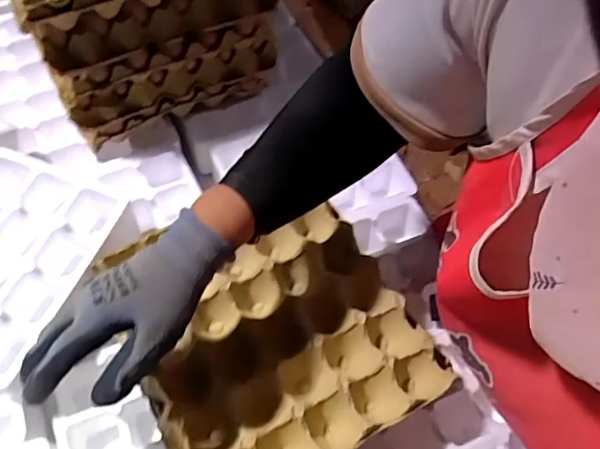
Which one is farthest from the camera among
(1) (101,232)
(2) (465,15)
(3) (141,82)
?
(3) (141,82)

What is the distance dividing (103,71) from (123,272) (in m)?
0.34

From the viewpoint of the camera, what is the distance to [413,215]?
69.5 cm

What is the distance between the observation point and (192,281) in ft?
1.20

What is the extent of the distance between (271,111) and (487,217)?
20.05 inches

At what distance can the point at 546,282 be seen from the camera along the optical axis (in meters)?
0.23

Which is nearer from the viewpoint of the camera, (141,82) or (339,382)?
(339,382)

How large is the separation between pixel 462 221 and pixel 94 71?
1.531ft

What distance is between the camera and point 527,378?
31.4 centimetres

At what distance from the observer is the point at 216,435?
0.46m

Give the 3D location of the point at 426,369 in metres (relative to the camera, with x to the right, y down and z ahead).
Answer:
(0.127, 0.149, 0.514)

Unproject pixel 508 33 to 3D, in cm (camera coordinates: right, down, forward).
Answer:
(10.0, -9.2, 25.6)

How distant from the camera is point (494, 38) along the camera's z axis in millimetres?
265

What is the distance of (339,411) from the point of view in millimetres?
478

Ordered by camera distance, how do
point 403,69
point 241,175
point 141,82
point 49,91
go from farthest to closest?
point 49,91 → point 141,82 → point 241,175 → point 403,69

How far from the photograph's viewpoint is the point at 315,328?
56.3 centimetres

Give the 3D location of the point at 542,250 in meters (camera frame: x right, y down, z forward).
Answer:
(0.105, 0.012, 0.225)

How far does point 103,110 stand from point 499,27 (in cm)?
54.3

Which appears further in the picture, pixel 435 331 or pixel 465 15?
pixel 435 331

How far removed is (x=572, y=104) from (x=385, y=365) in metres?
0.32

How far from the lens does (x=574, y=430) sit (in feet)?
0.95

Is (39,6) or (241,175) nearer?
(241,175)

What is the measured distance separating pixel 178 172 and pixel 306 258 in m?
0.25
